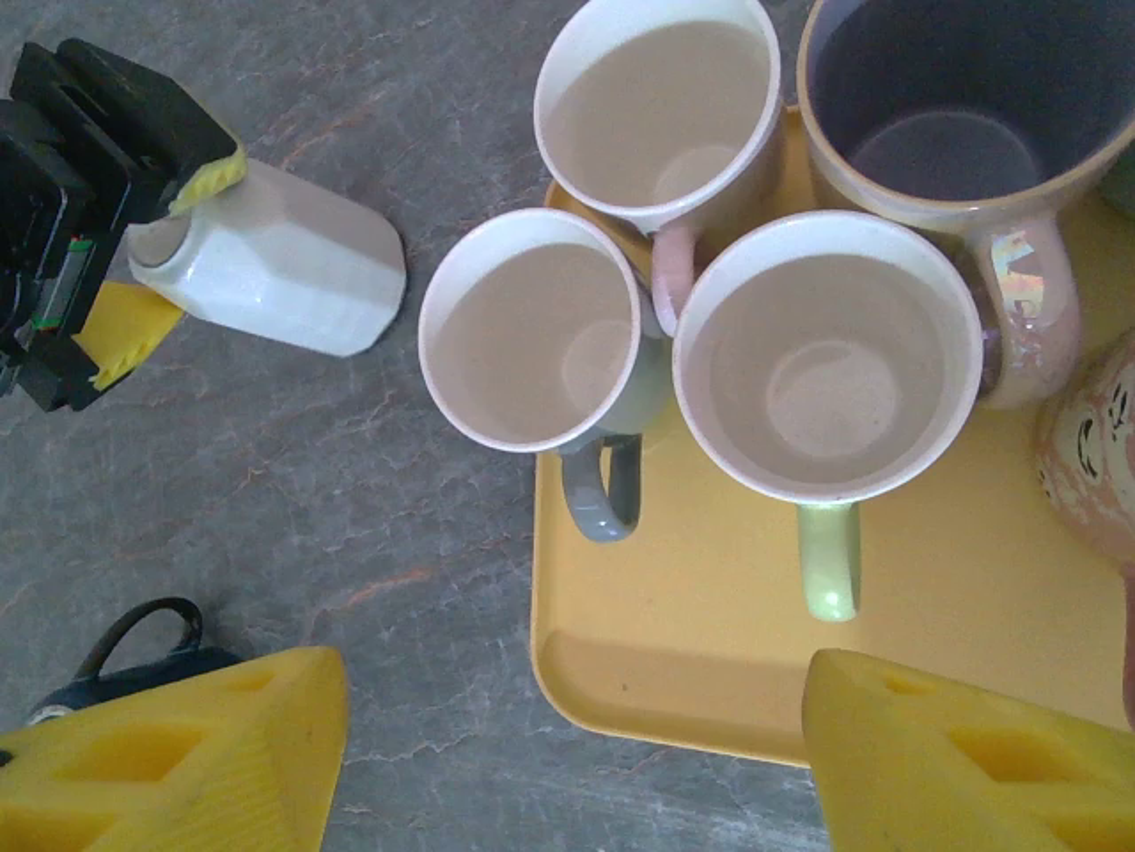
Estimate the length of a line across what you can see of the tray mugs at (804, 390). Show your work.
Actual span ~ 7.9 cm
Opposite edges: (679, 318), (931, 463)
Apparent span = sqrt((931 - 679)**2 + (463 - 318)**2) = 291 px
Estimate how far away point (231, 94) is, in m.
0.449
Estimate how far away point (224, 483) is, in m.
0.416
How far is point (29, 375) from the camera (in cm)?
26.7
